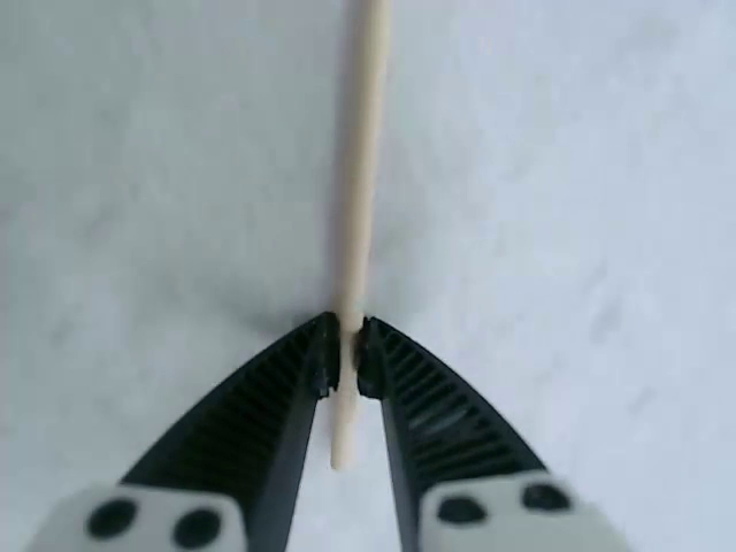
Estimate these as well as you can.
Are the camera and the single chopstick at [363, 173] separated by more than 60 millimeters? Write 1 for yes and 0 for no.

1

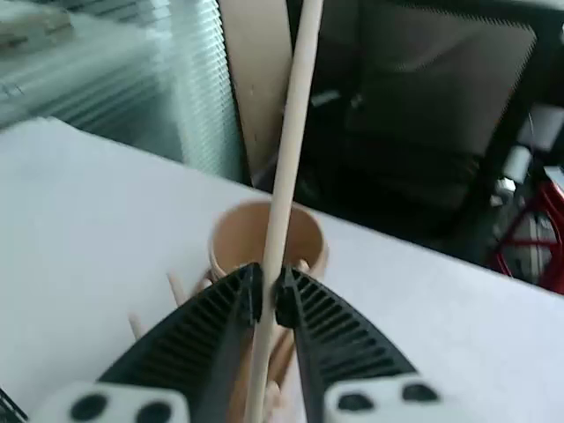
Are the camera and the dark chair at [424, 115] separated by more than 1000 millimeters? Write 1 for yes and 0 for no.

0

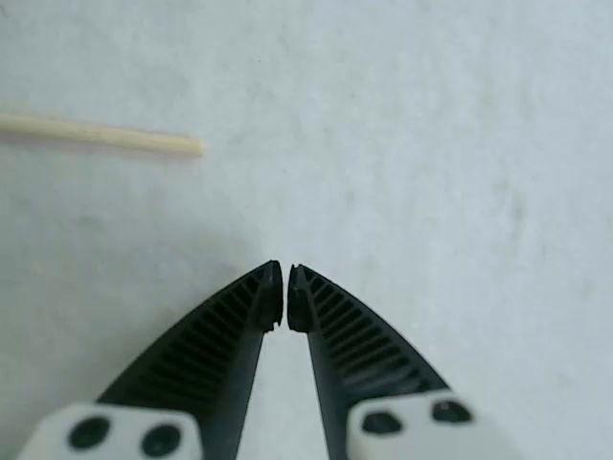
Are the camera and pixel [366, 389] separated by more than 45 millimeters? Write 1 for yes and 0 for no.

1

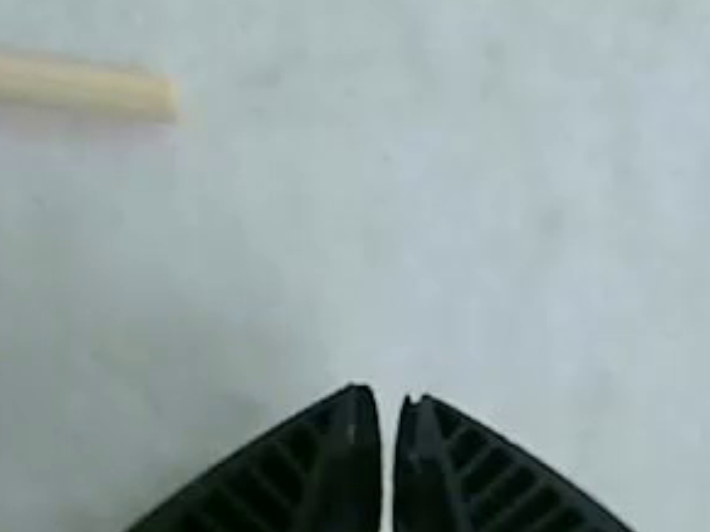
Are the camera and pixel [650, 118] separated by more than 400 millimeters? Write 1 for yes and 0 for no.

0

